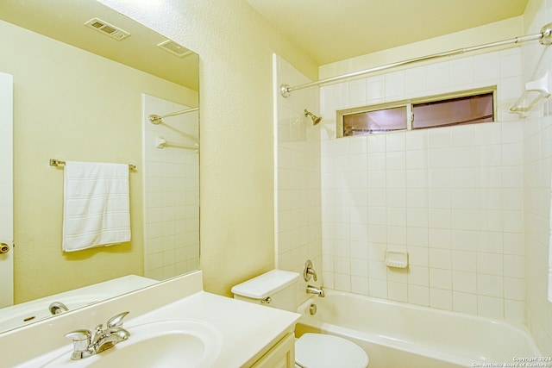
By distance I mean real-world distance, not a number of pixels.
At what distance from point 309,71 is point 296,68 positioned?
0.91 ft

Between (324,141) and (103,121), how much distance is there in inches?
78.1

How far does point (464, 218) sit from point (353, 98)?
52.1 inches

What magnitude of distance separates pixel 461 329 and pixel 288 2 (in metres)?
2.54

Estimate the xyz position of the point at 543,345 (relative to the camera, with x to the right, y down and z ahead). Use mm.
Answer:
(1474, 888, 1559)

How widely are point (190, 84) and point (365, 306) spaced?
2.15 metres

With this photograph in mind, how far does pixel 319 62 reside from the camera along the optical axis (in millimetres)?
2658

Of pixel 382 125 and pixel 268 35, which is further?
pixel 382 125

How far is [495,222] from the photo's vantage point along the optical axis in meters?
2.03

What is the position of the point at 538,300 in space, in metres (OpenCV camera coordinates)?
(1.52, 0.67, 1.64)

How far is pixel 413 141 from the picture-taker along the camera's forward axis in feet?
7.50

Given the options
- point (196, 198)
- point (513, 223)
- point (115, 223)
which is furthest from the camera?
point (513, 223)

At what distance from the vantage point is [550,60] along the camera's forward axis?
1409 millimetres

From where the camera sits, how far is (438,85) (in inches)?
86.8

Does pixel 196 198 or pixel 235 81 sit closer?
pixel 196 198

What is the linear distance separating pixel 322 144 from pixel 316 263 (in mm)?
1105

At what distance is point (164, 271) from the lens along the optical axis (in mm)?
1259

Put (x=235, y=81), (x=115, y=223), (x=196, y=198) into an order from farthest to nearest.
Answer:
(x=235, y=81), (x=196, y=198), (x=115, y=223)

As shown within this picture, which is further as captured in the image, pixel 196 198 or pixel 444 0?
pixel 444 0

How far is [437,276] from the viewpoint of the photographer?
2207mm

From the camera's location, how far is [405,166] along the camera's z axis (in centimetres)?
231

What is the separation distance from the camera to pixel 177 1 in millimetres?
1316

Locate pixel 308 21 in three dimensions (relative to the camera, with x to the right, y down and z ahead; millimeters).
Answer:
(226, -1139, 1979)
